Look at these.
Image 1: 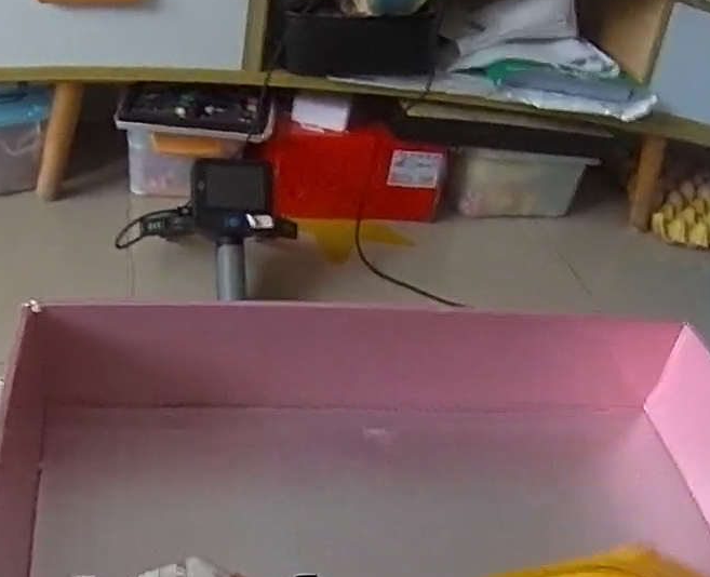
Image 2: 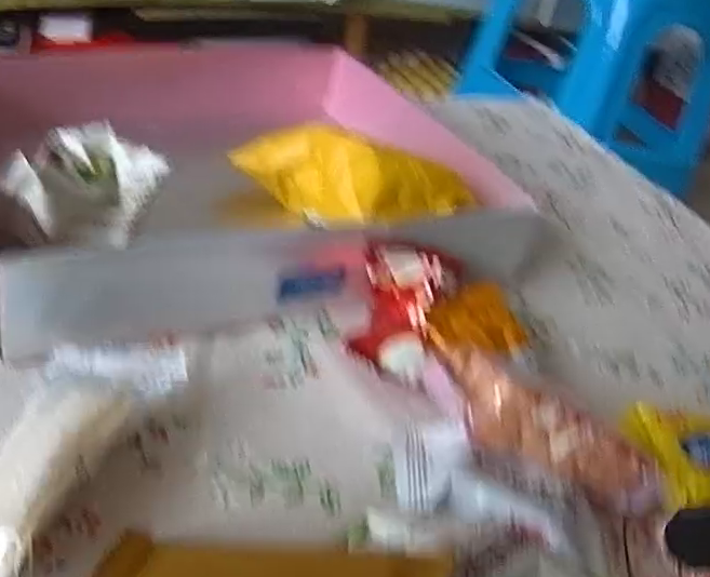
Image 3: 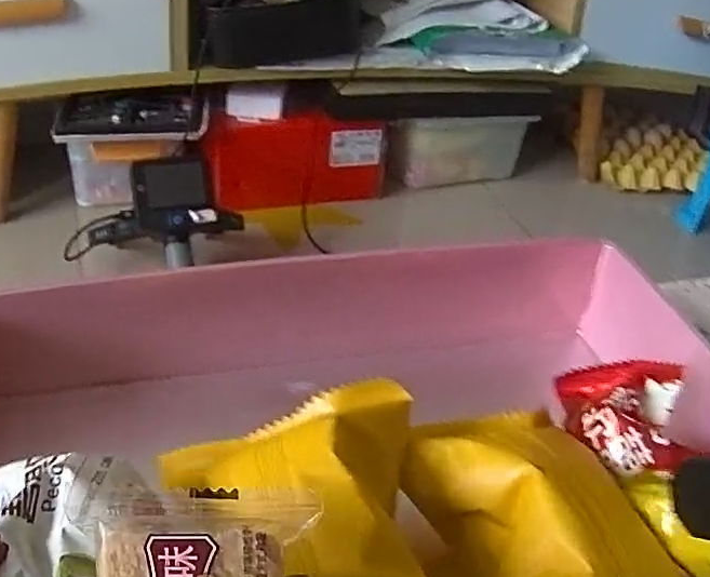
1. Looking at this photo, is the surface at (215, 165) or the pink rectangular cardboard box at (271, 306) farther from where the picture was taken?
surface at (215, 165)
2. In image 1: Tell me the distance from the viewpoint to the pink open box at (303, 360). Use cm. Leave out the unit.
27.6
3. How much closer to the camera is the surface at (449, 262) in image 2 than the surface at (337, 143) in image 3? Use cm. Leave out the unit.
70.2
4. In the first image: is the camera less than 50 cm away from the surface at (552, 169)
no
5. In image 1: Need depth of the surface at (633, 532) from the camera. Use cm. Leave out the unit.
27.2
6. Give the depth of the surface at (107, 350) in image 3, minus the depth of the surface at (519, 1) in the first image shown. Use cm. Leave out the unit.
-76.3
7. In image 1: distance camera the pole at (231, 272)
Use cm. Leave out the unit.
82.7
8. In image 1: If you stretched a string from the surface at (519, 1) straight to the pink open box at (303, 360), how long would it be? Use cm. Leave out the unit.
89.4
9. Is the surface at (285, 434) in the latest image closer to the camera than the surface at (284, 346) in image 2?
yes
